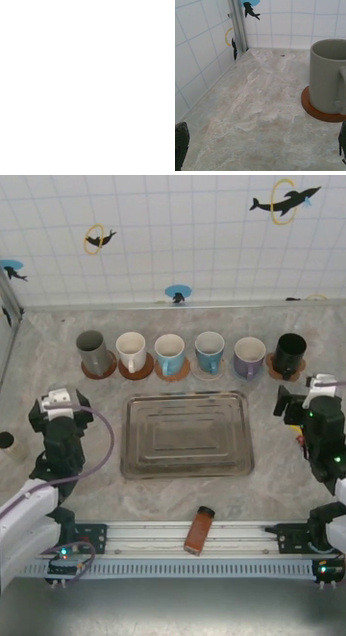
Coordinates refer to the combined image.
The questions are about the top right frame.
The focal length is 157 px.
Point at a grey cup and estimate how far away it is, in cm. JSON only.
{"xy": [334, 75], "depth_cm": 23.3}
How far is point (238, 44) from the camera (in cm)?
61.8
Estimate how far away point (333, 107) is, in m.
0.272
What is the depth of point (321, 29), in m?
0.517
